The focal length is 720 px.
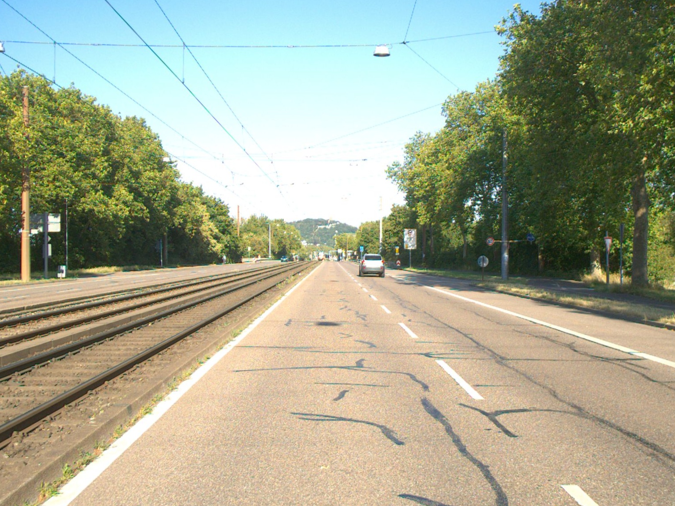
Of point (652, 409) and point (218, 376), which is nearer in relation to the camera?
point (652, 409)

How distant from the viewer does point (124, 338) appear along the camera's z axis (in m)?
14.4

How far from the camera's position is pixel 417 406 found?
24.1ft

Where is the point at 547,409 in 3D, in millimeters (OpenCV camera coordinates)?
(2172, 1539, 7401)

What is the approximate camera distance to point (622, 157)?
2757 centimetres

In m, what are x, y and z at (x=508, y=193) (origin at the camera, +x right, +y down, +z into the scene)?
(14.70, -4.89, 61.56)

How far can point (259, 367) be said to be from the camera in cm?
970

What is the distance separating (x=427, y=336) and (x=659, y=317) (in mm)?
6958

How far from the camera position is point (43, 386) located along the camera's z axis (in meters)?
9.14

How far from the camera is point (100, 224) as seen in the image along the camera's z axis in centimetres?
7431

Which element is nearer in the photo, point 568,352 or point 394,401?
point 394,401

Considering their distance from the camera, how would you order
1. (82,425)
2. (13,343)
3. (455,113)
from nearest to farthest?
(82,425), (13,343), (455,113)

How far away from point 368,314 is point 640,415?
11.9m

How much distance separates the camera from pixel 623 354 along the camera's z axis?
1160cm

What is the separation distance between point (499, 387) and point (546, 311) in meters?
12.5

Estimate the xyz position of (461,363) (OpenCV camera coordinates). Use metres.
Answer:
(1.80, 1.54, 10.41)

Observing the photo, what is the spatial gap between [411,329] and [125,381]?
7.26 meters

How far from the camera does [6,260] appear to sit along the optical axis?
64.1 metres

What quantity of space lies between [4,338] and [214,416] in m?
7.87

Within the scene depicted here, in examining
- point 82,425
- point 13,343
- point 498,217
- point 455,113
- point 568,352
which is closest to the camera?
point 82,425

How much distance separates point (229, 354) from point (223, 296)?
693 inches

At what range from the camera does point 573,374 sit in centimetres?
950

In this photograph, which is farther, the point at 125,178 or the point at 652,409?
the point at 125,178
